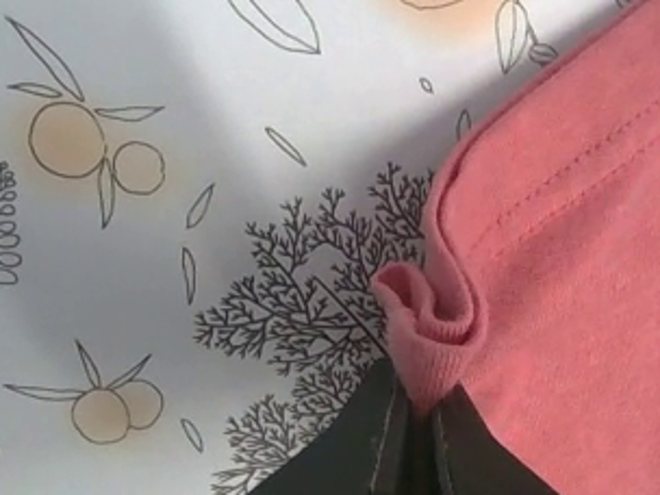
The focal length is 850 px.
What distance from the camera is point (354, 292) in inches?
6.04

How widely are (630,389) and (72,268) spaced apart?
0.116m

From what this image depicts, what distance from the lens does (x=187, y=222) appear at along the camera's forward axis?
14.1 centimetres

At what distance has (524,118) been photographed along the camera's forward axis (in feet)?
0.480

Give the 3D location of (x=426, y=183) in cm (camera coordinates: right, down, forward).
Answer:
(1.7, -1.1, 15.0)

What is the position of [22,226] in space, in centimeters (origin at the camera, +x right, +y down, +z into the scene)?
(-4.6, -0.3, 13.5)

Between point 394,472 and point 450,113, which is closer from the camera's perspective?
point 394,472

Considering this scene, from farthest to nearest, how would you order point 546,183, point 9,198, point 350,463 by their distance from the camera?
point 546,183 > point 9,198 > point 350,463

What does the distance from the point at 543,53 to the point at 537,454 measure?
8.3 cm

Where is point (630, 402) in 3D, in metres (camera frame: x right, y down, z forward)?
(0.066, 0.034, 0.180)

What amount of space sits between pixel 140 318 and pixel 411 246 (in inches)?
1.90

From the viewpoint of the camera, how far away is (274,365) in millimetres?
154

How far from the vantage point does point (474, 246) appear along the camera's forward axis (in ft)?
0.503

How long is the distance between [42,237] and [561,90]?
89mm

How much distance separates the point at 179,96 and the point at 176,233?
2.2cm

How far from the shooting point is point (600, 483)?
184 millimetres

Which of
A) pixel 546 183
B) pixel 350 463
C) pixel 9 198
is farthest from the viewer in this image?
pixel 546 183

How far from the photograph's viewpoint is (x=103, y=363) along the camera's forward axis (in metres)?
0.145

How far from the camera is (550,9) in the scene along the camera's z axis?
14.5cm

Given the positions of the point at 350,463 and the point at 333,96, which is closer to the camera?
the point at 350,463

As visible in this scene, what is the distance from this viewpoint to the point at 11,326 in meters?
0.139
